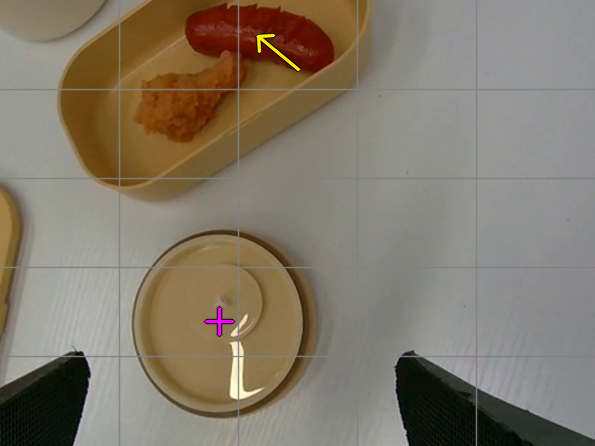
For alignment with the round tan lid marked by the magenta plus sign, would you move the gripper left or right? Left, no doubt.
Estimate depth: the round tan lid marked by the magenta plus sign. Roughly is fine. I'd estimate 30cm.
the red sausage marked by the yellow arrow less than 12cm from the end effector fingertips no
